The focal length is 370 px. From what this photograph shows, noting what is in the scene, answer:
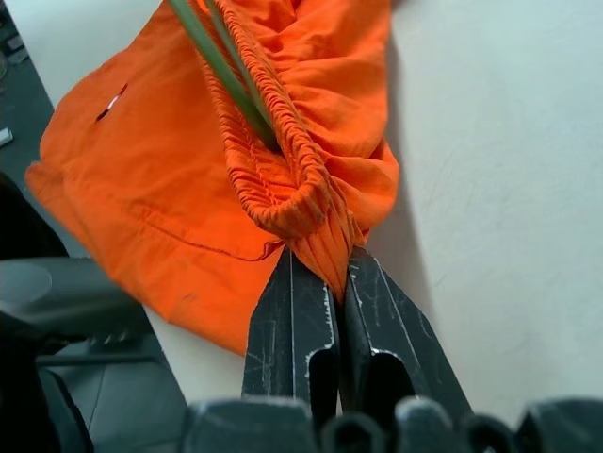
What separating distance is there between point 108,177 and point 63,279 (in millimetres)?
259

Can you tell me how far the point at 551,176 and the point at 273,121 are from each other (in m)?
0.158

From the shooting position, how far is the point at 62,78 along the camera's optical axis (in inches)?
12.69

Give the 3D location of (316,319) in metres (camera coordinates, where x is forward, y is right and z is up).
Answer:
(0.064, 0.003, -0.016)

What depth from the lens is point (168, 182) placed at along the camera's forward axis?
19.2 centimetres

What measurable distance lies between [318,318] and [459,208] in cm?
14.3

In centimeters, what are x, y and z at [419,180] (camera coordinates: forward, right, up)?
(19.2, 6.2, 2.4)

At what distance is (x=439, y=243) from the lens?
17.6 centimetres

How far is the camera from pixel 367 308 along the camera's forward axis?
0.065 meters

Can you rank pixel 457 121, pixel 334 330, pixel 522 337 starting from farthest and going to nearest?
pixel 457 121
pixel 522 337
pixel 334 330

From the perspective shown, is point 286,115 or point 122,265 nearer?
point 286,115

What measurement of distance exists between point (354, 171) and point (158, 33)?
0.232 metres

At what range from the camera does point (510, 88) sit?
0.211 metres

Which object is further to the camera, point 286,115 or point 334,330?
point 286,115

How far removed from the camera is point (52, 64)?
1.110ft

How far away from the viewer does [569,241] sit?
167 mm

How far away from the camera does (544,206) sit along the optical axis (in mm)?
177

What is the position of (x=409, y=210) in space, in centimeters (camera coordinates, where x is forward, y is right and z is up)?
(18.5, 5.5, 0.8)

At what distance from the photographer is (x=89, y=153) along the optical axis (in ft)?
0.735

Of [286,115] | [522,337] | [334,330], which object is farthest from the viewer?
[522,337]

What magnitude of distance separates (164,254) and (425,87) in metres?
0.174

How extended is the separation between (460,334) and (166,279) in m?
0.130

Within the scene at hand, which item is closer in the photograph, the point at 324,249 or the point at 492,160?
the point at 324,249
